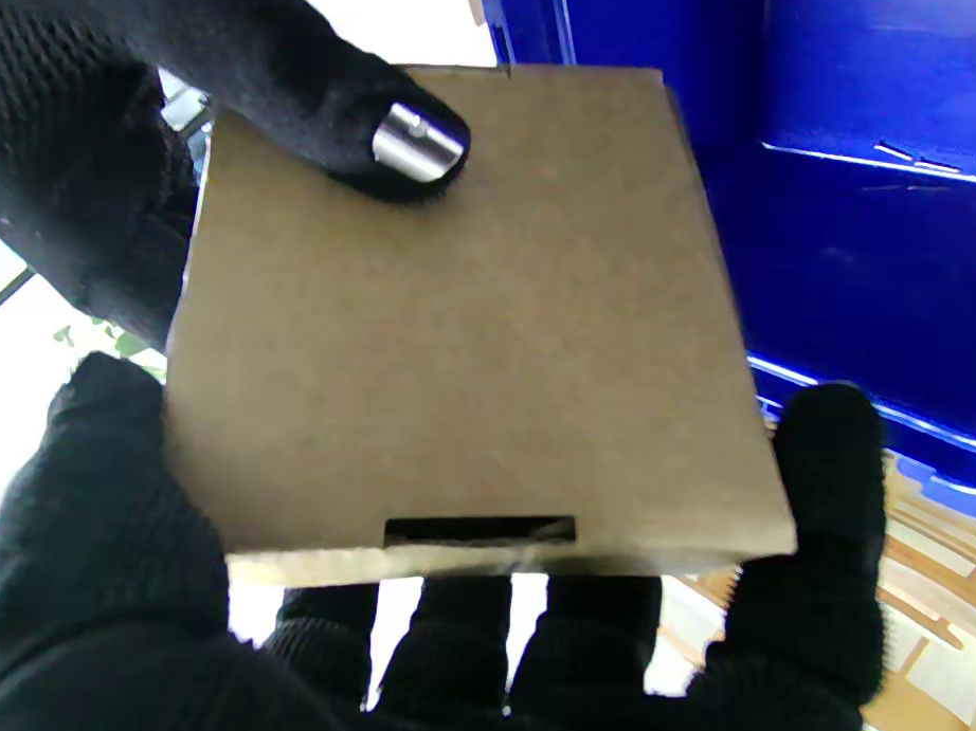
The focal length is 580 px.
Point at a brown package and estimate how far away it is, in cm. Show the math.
Location: (459, 390)
Edges: (172, 334), (734, 314)
Size in the image = √((734 - 172)² + (334 - 314)²) = 562 px
Actual size ≈ 9.2 cm
Depth = focal length · actual size / size in the image = 580 · 9.2 / 562 = 9.5 cm
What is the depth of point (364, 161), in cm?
10.2
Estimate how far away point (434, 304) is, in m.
0.096
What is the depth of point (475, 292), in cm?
9.8
